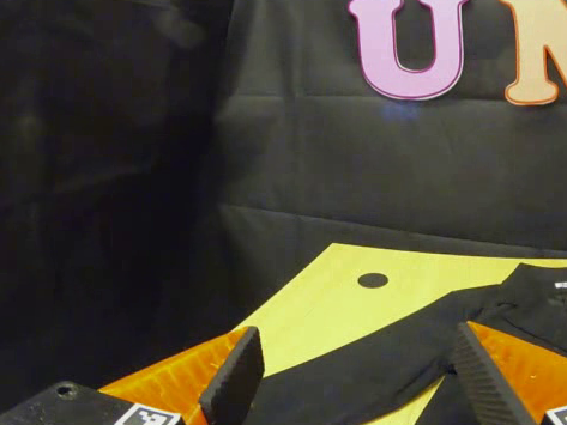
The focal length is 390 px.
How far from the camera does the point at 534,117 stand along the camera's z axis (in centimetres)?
62.8

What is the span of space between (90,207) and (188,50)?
48.3 centimetres

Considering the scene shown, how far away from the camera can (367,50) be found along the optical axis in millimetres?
818

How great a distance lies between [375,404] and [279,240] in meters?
0.76

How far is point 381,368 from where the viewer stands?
0.40m

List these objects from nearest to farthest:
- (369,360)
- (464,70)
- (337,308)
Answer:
(369,360), (337,308), (464,70)

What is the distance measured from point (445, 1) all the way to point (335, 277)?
0.70 meters

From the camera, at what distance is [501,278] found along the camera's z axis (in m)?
0.55

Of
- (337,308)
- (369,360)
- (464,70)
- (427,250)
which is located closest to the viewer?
(369,360)

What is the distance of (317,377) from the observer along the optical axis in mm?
400

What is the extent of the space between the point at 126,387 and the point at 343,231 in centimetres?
91.9

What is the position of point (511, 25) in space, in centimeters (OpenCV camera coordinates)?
(46.5, -43.4, 59.4)

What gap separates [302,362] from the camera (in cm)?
43.0

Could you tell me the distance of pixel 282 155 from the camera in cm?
100.6

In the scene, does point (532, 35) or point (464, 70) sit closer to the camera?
point (532, 35)

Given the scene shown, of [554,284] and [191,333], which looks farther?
[191,333]

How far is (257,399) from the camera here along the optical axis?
37.4 cm

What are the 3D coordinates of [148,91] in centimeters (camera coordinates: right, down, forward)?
(-29.4, -27.0, 72.6)

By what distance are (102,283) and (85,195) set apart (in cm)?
19.0

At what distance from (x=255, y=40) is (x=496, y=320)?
3.068 ft

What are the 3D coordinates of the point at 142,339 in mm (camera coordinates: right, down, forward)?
(-325, 329, 773)

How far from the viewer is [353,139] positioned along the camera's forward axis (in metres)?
0.91

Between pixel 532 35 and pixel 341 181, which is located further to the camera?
pixel 341 181
